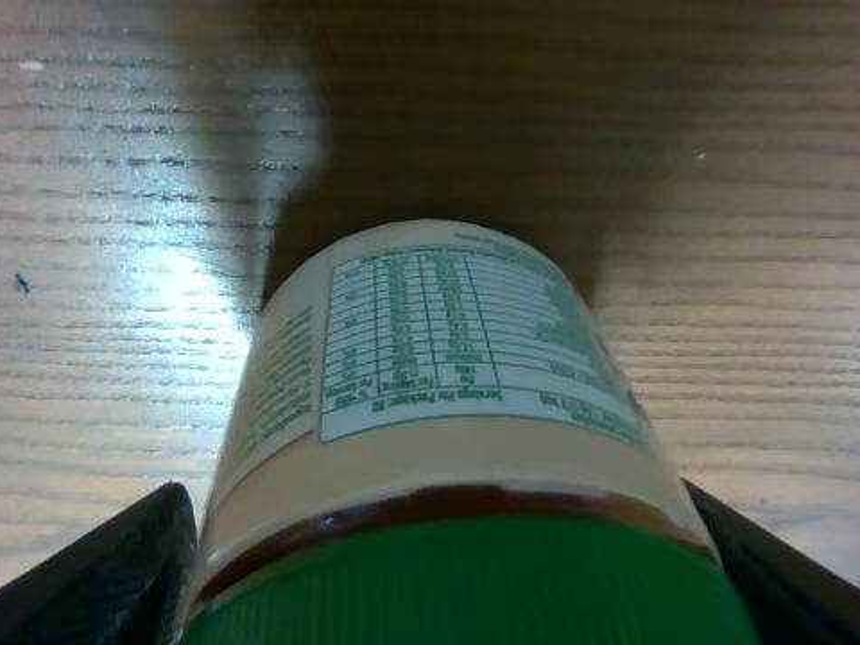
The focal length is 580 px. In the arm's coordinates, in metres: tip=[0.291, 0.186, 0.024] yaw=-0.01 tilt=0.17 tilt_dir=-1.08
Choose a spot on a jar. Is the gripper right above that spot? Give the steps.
Jar: at (438, 411)
Going straight down, the gripper lands at: (400, 387)
Error right in the picture: about 0.002 m
Error up in the picture: about 0.039 m (as if seen from straight overhead; perspective puts the point's pixel below the landing spot)
Picture right, in the arm's axes = (cos(yaw), sin(yaw)) = (cos(-0.01), sin(-0.01)) = (1.000, -0.010)
Picture up, in the arm's axes = (-sin(yaw), cos(yaw)) = (0.010, 1.000)
Move = error right * picture right + error up * picture up = 0.002 * (1.000, -0.010) + 0.039 * (0.010, 1.000) = (0.002, 0.039) m
New position = tip + move = (0.291, 0.186) + (0.002, 0.039) = (0.293, 0.225) m
Distance to move = sqrt(0.002^2 + 0.039^2) = 0.039 m
Lined up (within 0.02 m)? 0.039 >= 0.02, so no
